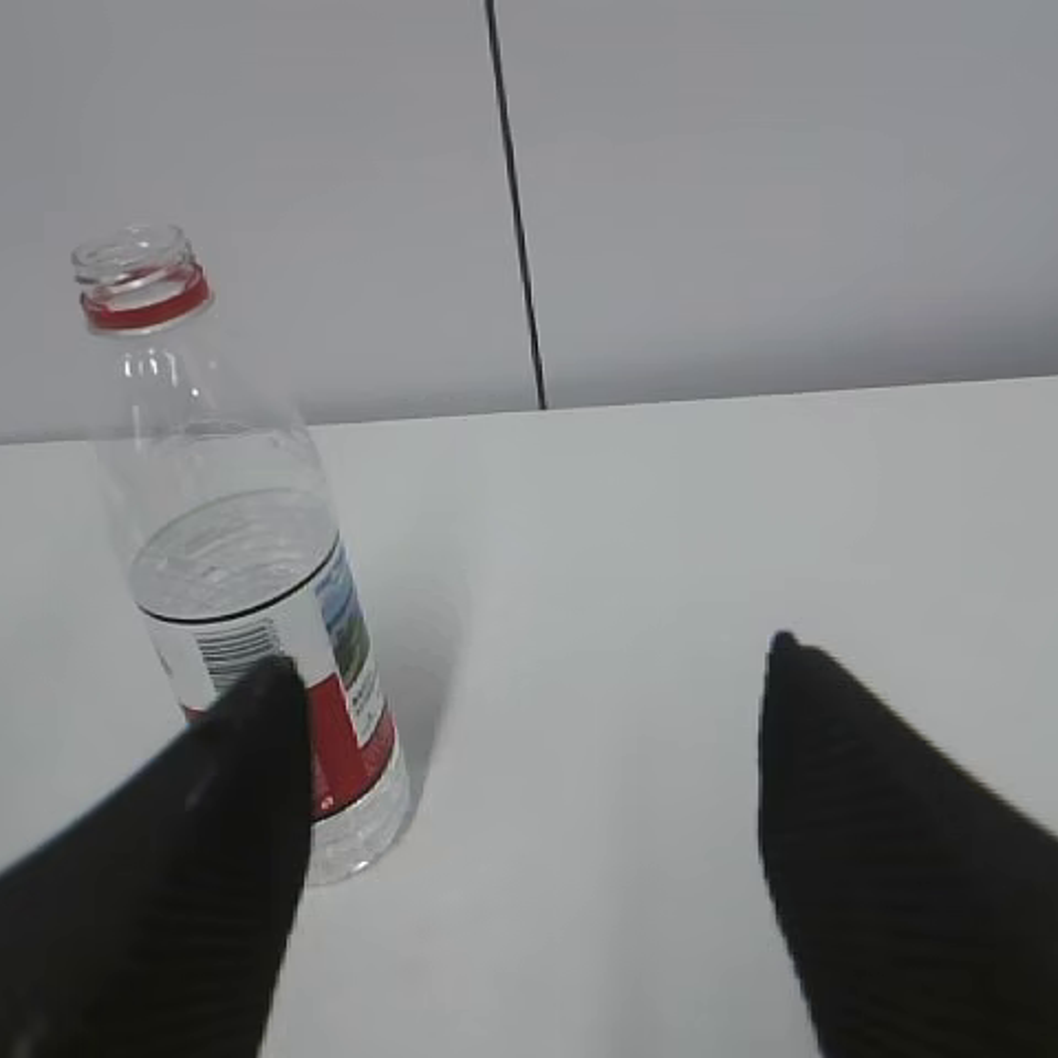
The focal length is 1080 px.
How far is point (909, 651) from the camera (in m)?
0.426
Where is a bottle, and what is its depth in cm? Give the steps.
Pixel: (241, 574)
Edges: (129, 582), (338, 525)
Apparent span = sqrt((338 - 129)^2 + (582 - 525)^2) = 217 px
True span: about 6.2 cm
Depth = focal length * true span / apparent span = 1080 * 6.2 / 217 = 30.9 cm
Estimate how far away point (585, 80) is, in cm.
54.9
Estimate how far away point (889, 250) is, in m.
0.588
